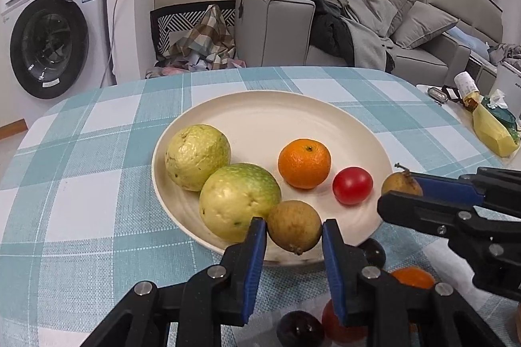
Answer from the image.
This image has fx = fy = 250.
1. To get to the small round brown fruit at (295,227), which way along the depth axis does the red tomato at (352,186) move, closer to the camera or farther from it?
closer
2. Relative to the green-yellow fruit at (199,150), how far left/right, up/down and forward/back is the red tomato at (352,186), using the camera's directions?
10.5 centimetres to the right / 2.5 centimetres down / 2.4 centimetres forward
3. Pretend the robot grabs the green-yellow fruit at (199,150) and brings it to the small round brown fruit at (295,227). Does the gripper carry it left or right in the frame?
right
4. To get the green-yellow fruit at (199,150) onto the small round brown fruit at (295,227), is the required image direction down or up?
down
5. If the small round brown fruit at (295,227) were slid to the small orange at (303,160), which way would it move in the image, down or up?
up
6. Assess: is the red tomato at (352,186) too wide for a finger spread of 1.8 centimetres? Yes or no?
yes
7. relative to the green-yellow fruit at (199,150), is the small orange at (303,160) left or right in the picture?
right
